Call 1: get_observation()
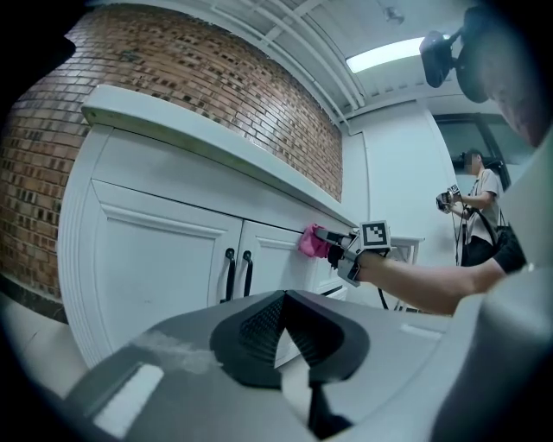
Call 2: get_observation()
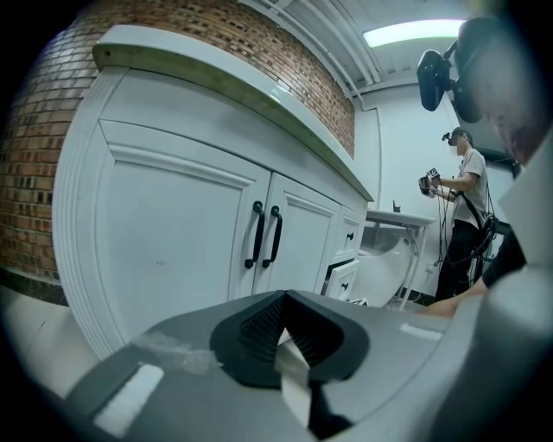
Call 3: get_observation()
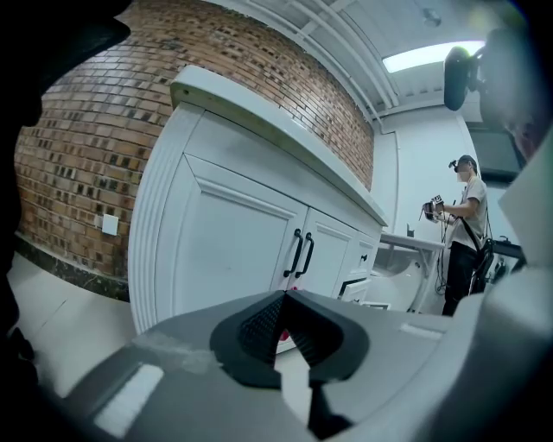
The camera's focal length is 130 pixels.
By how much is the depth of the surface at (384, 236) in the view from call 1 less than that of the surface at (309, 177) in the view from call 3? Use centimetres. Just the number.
6.8

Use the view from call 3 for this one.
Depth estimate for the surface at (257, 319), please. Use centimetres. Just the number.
6.7

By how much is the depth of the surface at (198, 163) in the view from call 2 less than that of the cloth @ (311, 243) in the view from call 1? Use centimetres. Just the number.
20.4

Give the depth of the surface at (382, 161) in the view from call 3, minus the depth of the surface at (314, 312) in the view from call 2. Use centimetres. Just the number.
142.4

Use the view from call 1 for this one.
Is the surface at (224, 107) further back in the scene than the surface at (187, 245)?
Yes

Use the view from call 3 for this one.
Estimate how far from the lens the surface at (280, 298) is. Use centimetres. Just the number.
9.4

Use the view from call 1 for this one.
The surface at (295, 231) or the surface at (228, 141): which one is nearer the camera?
surface at (228, 141)

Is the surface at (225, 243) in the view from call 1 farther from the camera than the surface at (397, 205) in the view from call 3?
No

